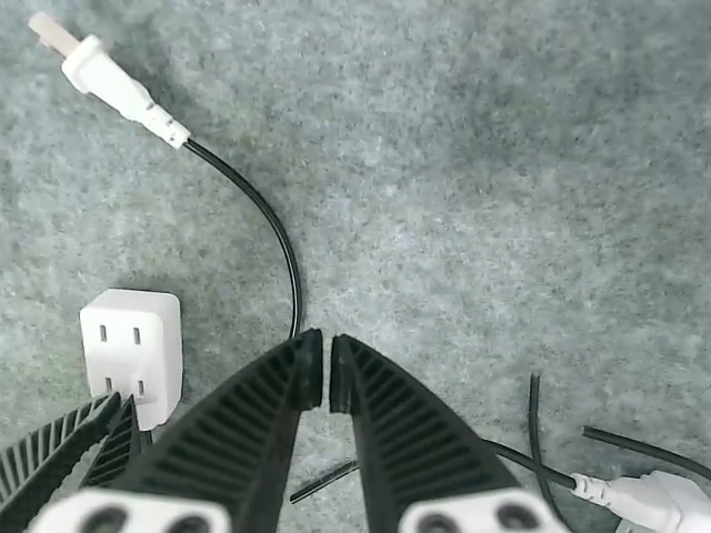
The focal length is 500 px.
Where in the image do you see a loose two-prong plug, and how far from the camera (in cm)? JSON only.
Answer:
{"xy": [106, 72], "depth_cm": 15.3}

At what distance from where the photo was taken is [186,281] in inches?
7.80

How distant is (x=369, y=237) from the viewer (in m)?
0.189

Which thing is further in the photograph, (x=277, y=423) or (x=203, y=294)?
(x=203, y=294)

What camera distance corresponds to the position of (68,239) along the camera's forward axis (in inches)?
7.65

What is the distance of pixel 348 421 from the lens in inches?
8.55

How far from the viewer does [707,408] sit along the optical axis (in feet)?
0.687

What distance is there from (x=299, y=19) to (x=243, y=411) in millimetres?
128

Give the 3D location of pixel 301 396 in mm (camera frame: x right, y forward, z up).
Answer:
(-11, 114, -31)

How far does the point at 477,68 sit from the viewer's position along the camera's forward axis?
169 mm

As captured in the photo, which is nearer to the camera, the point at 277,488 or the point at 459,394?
the point at 277,488

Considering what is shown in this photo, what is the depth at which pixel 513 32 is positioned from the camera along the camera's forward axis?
165mm

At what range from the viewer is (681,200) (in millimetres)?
181

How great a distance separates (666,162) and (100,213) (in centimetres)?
20.5

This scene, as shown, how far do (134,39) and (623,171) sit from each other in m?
0.174

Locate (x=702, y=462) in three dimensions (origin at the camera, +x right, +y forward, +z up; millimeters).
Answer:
(154, 219, -88)

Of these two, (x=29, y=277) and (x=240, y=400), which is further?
(x=29, y=277)

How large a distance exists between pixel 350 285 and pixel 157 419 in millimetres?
94
